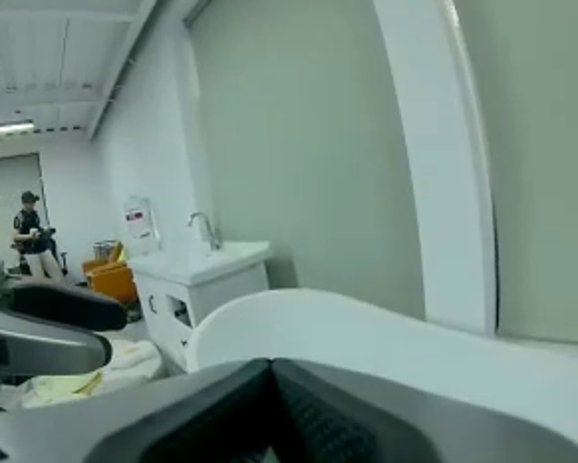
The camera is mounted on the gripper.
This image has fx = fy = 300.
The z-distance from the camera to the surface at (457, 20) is 78cm.
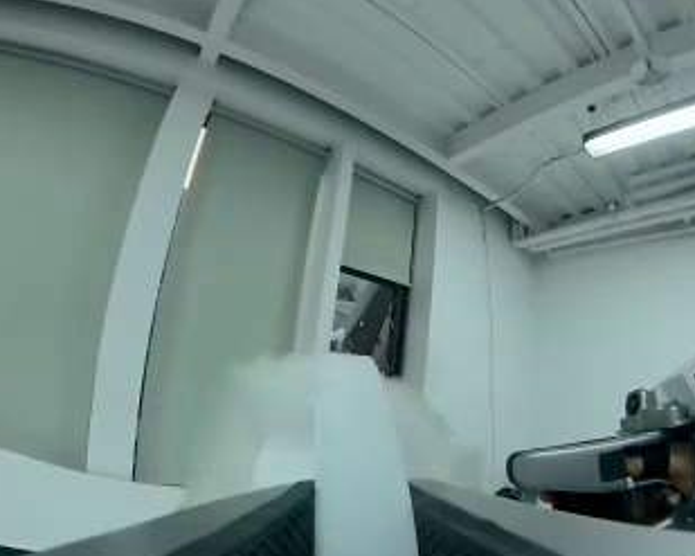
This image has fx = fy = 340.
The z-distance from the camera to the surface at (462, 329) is 238cm.
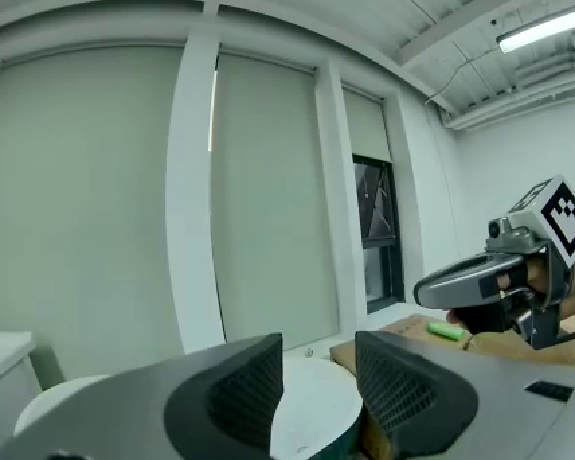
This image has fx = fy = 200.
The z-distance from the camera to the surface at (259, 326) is 113cm.
